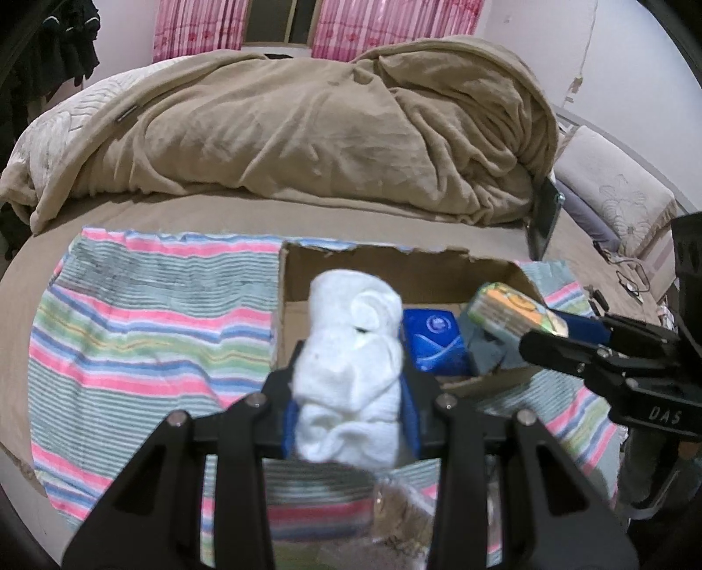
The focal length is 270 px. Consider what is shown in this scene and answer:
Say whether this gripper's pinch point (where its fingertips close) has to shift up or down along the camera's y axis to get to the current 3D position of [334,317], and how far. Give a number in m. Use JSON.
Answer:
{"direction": "up", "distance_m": 0.021}

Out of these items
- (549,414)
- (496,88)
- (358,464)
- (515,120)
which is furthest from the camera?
(515,120)

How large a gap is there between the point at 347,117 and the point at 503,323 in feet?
1.273

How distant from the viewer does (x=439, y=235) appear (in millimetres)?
456

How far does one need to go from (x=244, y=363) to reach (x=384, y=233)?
11.62 inches

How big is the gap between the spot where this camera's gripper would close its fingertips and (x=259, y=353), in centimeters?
11.2

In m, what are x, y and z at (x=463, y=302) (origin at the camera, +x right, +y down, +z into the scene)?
(0.131, 0.021, 0.290)

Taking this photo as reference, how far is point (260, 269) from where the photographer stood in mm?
261

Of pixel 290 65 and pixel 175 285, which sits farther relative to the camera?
pixel 290 65

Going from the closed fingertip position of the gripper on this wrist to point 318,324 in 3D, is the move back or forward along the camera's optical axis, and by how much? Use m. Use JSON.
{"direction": "back", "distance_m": 0.020}

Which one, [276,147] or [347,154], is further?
[347,154]

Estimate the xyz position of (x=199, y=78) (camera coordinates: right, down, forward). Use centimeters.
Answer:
(-29.9, -41.1, 35.4)

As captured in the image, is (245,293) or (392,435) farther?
(245,293)

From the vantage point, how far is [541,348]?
0.369 ft

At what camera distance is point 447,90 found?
39.6 cm

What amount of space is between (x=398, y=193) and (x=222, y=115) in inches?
12.72

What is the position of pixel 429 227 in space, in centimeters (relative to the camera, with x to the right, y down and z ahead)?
(14.5, -10.2, 46.6)

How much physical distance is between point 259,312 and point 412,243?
273 millimetres

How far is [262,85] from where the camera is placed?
0.389 metres

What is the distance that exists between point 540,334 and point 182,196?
0.495 m

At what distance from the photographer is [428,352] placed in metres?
0.215

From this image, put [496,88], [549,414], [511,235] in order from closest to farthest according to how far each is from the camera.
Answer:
[549,414]
[496,88]
[511,235]

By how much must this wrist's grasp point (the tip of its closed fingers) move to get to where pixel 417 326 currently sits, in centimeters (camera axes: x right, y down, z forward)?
(6.1, 0.4, 10.3)

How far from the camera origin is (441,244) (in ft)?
1.432

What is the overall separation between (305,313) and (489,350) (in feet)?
0.543

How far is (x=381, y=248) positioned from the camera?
0.226 metres

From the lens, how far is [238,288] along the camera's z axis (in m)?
0.250
